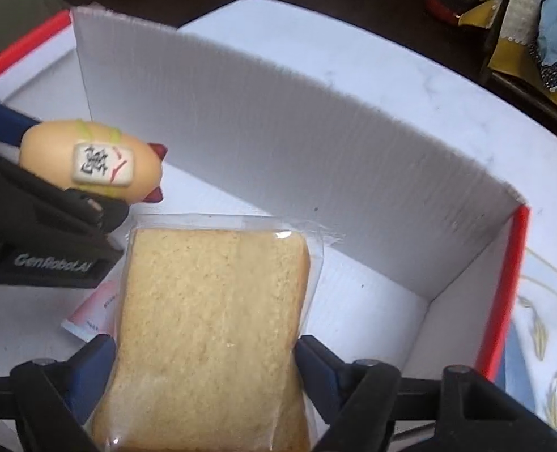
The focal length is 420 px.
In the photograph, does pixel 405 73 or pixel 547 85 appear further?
pixel 547 85

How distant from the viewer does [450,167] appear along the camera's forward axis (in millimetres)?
184

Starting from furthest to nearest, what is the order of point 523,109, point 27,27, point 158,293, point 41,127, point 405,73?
1. point 523,109
2. point 27,27
3. point 405,73
4. point 41,127
5. point 158,293

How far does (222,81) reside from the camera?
0.706ft

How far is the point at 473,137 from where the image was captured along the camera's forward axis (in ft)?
1.190

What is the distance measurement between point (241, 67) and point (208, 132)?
5.7 centimetres

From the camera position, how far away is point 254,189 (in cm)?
26.6

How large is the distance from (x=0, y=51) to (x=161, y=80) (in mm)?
368

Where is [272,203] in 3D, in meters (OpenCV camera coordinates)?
(-0.004, -0.014, 0.268)

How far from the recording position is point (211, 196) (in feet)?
0.914

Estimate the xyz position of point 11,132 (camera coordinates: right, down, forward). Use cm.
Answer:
(-12.8, -4.8, 17.4)

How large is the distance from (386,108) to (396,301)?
7.32 inches

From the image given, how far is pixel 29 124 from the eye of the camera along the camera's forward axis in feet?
0.592

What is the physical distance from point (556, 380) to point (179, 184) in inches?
12.09

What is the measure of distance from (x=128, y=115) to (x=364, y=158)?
16.3 centimetres

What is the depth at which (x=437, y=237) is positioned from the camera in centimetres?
21.8

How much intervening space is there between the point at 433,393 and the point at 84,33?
0.262 metres

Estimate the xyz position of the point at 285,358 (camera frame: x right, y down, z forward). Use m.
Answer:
(0.003, 0.044, 0.135)

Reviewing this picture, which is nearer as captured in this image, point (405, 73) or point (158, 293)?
point (158, 293)

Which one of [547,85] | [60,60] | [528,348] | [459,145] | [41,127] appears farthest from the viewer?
[547,85]

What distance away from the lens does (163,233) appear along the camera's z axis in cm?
15.8

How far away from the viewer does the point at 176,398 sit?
4.95 inches

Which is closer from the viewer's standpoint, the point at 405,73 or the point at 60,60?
the point at 60,60
